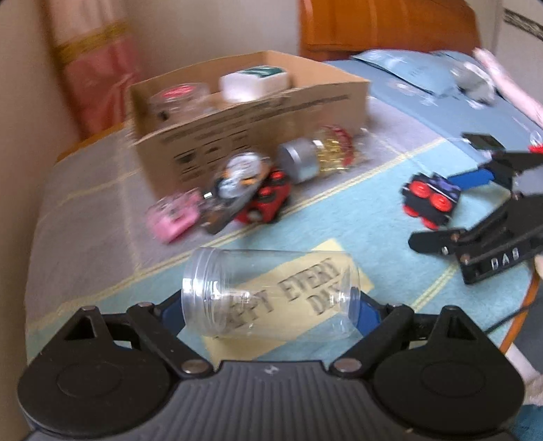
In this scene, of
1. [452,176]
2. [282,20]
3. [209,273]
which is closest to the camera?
[209,273]

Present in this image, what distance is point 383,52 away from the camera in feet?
2.808

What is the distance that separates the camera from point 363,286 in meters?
0.171

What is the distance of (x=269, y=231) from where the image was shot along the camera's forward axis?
208 mm

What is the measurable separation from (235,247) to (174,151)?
9.0 centimetres

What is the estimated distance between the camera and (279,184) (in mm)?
205

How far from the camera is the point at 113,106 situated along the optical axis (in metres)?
0.600

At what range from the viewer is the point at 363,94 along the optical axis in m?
0.250

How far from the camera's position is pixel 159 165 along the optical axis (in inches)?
7.42

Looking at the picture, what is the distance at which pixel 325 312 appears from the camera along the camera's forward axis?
0.109 meters

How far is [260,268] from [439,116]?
78.3cm

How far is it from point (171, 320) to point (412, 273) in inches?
6.61

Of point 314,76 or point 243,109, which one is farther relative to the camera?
point 314,76

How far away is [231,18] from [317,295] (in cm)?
114.1

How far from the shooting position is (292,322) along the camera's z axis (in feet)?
0.357

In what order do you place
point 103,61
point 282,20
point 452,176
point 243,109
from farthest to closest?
point 282,20 → point 103,61 → point 452,176 → point 243,109

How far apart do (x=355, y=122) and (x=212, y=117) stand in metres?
0.169

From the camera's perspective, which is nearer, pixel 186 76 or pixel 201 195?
pixel 201 195

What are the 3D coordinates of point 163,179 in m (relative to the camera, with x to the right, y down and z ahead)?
(-0.088, -0.034, 0.199)

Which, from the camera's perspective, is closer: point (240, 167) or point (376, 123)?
point (240, 167)

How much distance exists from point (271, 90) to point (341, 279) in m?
0.310

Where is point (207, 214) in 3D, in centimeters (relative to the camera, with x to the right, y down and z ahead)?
(-4.3, -0.4, 17.2)

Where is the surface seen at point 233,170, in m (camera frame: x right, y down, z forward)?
(-0.029, -0.039, 0.199)
